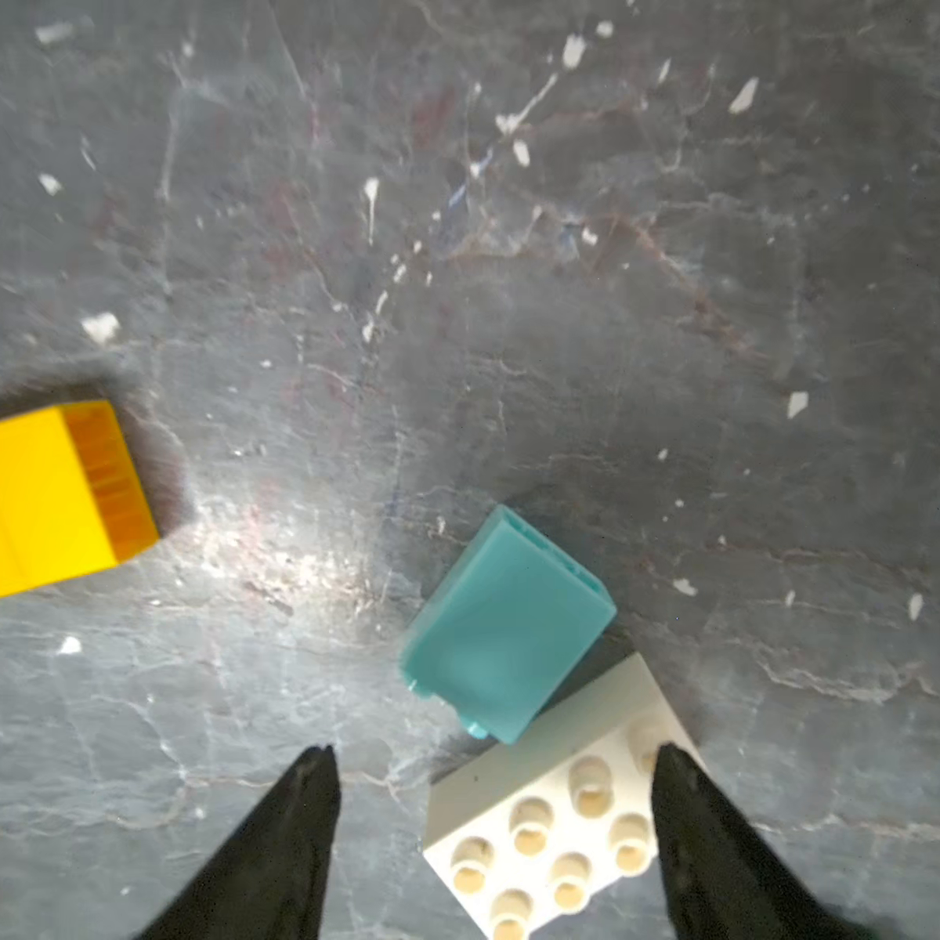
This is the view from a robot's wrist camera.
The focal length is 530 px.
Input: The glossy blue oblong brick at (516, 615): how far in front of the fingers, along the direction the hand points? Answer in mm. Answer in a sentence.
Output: Counting only the direction the gripper points, the glossy blue oblong brick at (516, 615) is ahead of the jaw tips by 25 mm.
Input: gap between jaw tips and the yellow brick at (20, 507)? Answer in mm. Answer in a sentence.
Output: Measured from the fingertips, the yellow brick at (20, 507) is 107 mm away.
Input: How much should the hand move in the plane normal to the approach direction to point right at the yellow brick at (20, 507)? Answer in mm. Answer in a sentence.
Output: In the end effector's frame, pointing the fingers straight at the yellow brick at (20, 507) calls for a shift of 97 mm to the left and 35 mm up.
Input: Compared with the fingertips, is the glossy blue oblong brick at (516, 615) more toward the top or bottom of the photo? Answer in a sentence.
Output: The glossy blue oblong brick at (516, 615) is nearer the top of the photo than the fingertips.
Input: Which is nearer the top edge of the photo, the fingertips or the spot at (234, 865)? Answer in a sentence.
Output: The fingertips are nearer the top of the photo than the spot at (234, 865).
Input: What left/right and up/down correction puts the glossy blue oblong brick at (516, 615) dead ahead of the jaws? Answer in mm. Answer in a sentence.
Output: Aiming the tool tip at the glossy blue oblong brick at (516, 615) without moving forward requires 2 mm to the right and 12 mm up.
